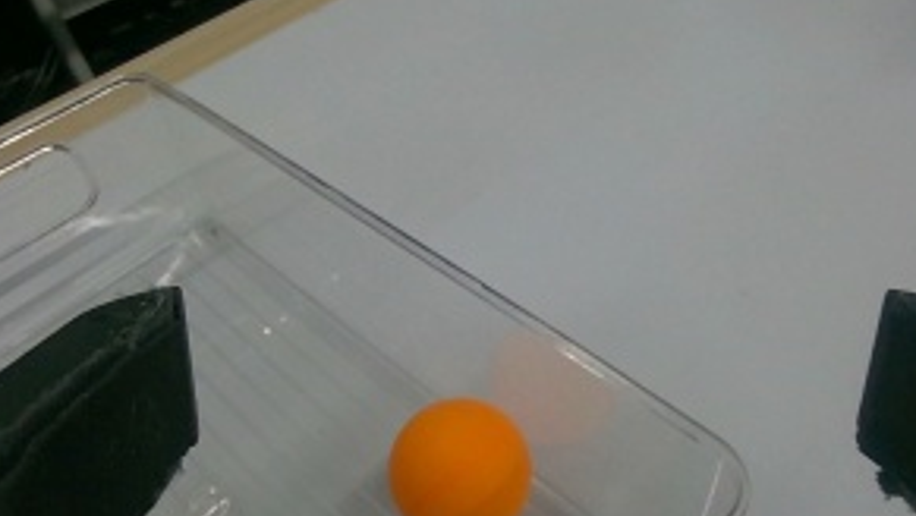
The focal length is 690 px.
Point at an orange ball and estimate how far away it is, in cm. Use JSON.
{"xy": [458, 464], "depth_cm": 18.4}
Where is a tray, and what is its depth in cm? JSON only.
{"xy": [133, 196], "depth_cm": 33.7}
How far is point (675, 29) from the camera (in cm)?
39.4
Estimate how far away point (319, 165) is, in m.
0.34
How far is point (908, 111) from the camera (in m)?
0.33
